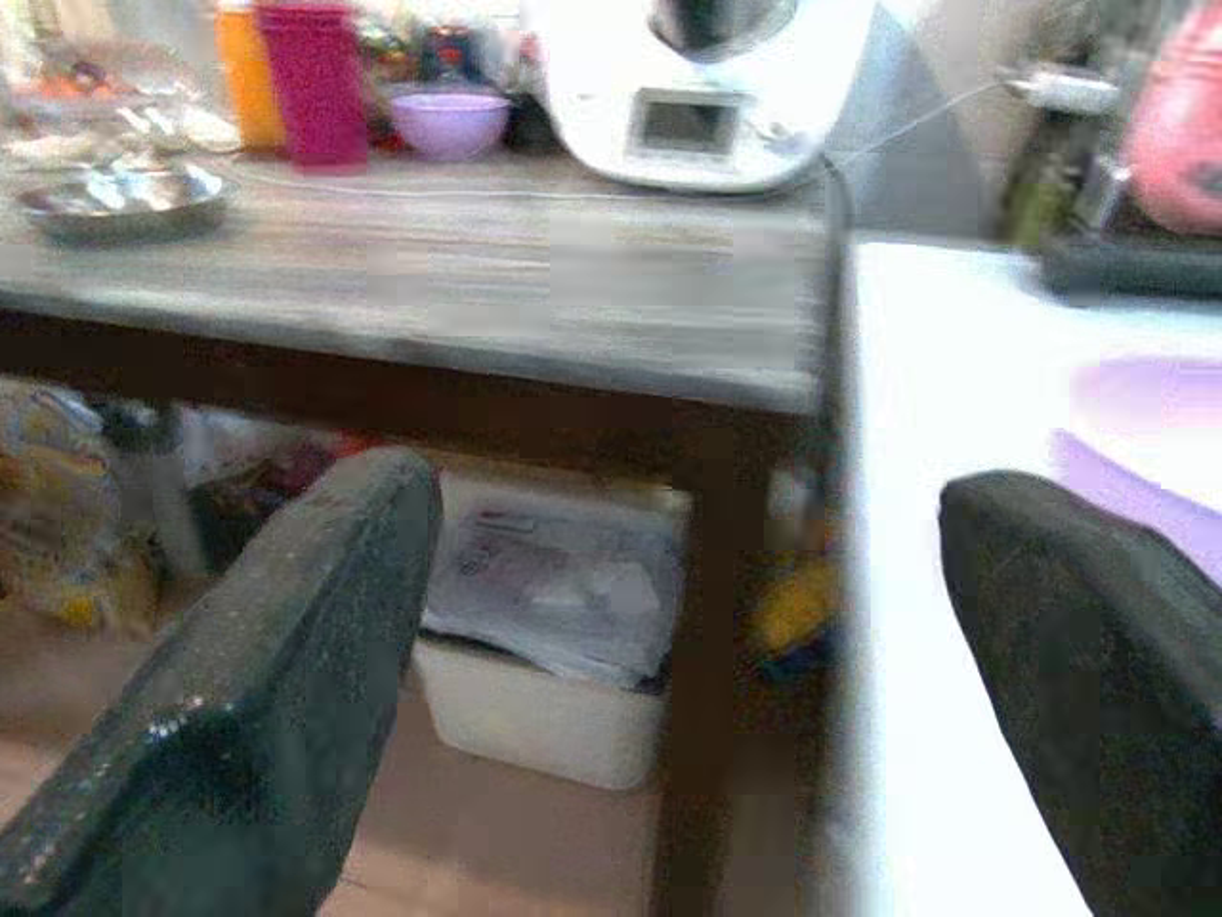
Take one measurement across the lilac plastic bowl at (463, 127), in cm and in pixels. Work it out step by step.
Actual span ≈ 11.8 cm
Edges: (396, 127), (505, 127)
Span in pixels = 505 - 396 = 109 px
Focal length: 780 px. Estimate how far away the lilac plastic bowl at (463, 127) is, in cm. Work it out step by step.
Depth = focal length * actual span / span in pixels = 780 * 11.8 / 109 = 84.4 cm
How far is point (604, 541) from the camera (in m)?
0.952
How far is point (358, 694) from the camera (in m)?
0.073
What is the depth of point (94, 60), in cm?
83.6
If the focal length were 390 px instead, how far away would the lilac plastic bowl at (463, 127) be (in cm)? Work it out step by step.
Depth = focal length * actual span / span in pixels = 390 * 11.8 / 109 = 42.2 cm
